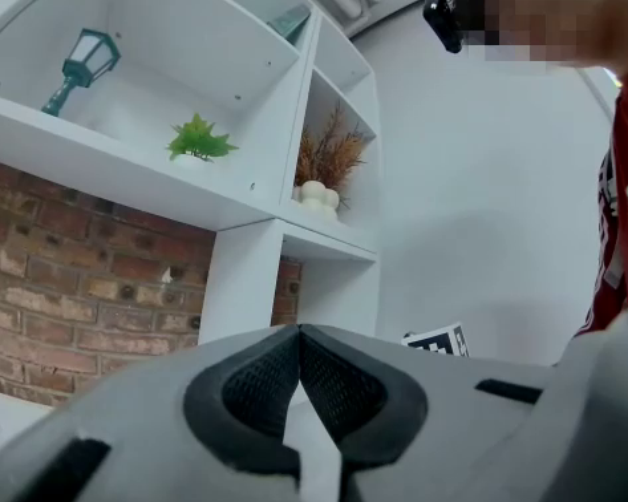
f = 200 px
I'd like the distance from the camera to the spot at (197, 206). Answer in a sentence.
The depth is 24.0 cm.
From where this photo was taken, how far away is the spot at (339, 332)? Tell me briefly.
Estimated at 10.5 cm.
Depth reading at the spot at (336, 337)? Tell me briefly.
Roughly 9.7 cm.
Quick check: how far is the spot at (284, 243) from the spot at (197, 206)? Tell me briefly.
Just about 14.9 cm.
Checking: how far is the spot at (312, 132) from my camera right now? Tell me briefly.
Estimated at 46.5 cm.
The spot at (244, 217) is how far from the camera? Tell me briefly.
26.3 cm or so.
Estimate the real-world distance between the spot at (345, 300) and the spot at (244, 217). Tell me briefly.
About 31.4 cm.
